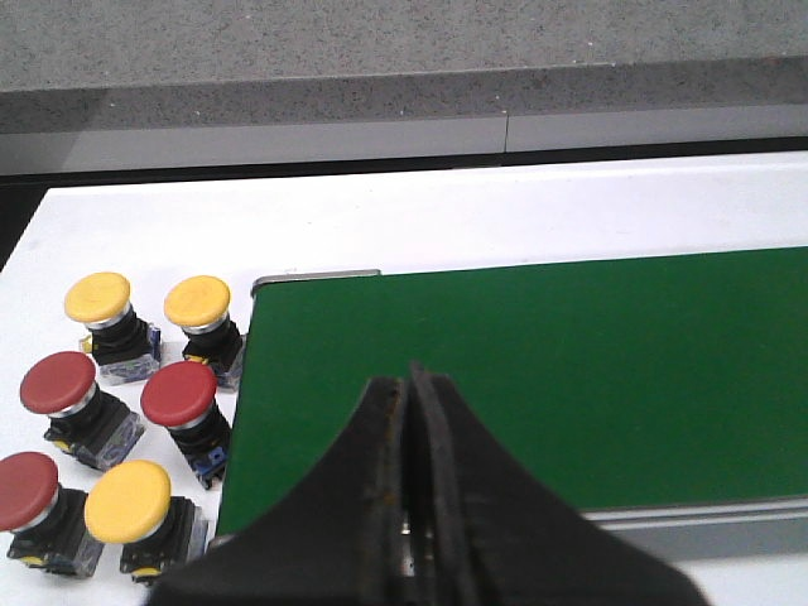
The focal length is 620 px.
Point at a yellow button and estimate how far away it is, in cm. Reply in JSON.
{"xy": [128, 504], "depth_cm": 28.3}
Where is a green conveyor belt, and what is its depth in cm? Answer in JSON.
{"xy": [644, 381], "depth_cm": 32.0}
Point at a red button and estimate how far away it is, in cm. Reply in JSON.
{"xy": [59, 379], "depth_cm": 33.0}
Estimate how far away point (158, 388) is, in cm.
32.4
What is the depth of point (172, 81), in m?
0.489
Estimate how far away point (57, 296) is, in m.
0.471
